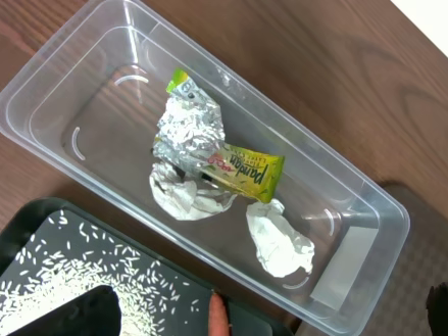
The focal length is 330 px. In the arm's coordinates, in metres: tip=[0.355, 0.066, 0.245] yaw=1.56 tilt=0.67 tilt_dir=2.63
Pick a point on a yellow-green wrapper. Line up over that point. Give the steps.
Yellow-green wrapper: at (245, 170)
Where the gripper would land: (182, 248)
Error right in the picture ≈ 0.055 m
Error up in the picture ≈ 0.074 m
Picture right, in the arm's axes = (cos(yaw), sin(yaw)) = (cos(1.56), sin(1.56)) = (0.011, 1.000)
Picture up, in the arm's axes = (-sin(yaw), cos(yaw)) = (-1.000, 0.011)
Move = error right × picture right + error up × picture up = 0.055 × (0.011, 1.000) + 0.074 × (-1.000, 0.011) = (-0.073, 0.056) m
Goal = tip + move = (0.355, 0.066) + (-0.073, 0.056) = (0.282, 0.122) m
Distance to move = √((-0.073)² + 0.056²) = 0.092 m
Lined up to begin with (within 0.02 m)? 0.092 ≥ 0.02, so no
